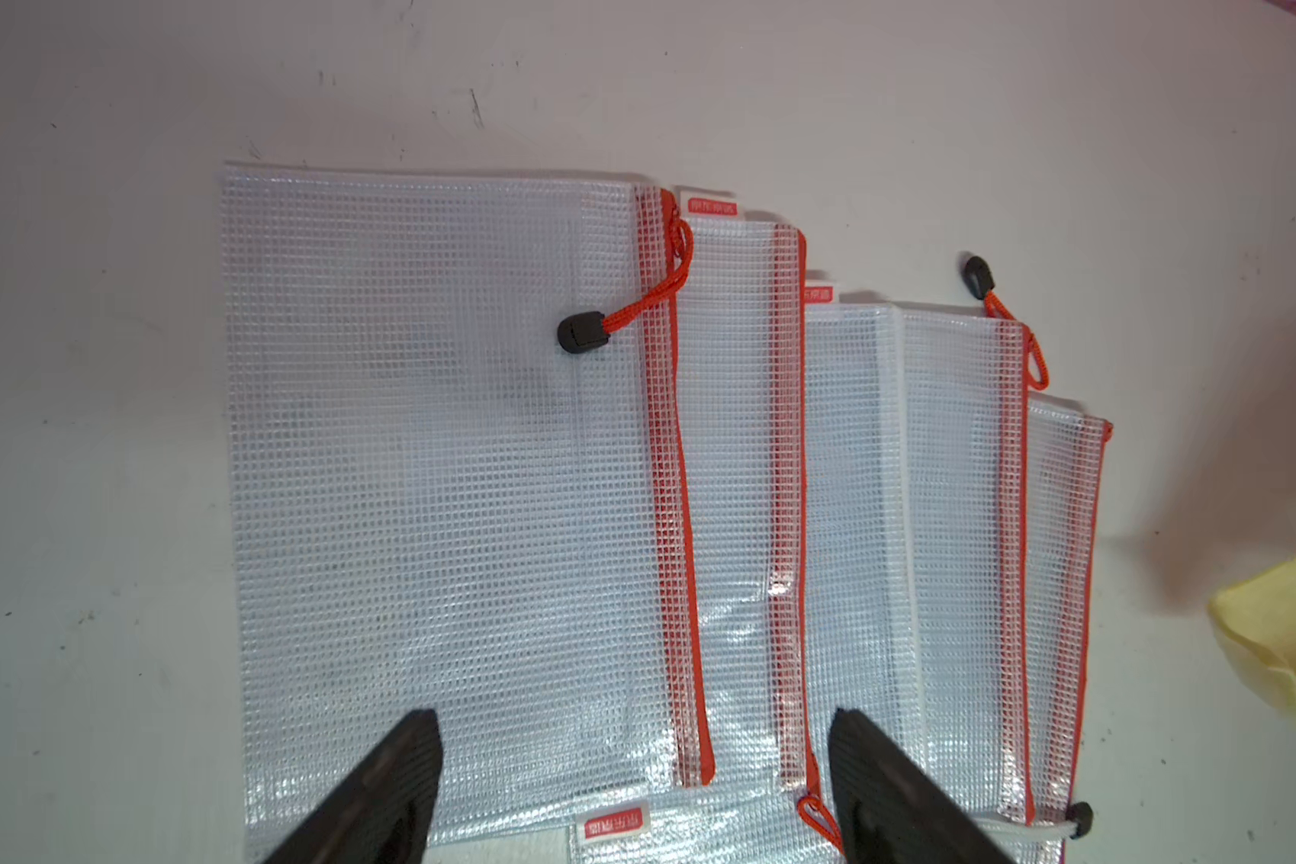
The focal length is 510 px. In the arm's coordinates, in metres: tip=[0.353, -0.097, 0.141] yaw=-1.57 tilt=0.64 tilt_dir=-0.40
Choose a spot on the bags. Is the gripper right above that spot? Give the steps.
Bags: at (448, 490)
Going straight down, the gripper lands at: (545, 616)
Offset right in the image ~ -0.039 m
Offset up in the image ~ 0.048 m
Image right, in the arm's axes = (cos(yaw), sin(yaw)) = (cos(-1.57), sin(-1.57)) = (0.001, -1.000)
Image up, in the arm's axes = (-sin(yaw), cos(yaw)) = (1.000, 0.001)
Move = offset right * image right + offset up * image up = -0.039 * (0.001, -1.000) + 0.048 * (1.000, 0.001) = (0.048, 0.039) m
New position = tip + move = (0.353, -0.097) + (0.048, 0.039) = (0.401, -0.058) m
Length of the move = sqrt(0.048**2 + 0.039**2) = 0.062 m
Lined up (within 0.02 m)? 0.062 >= 0.02, so no
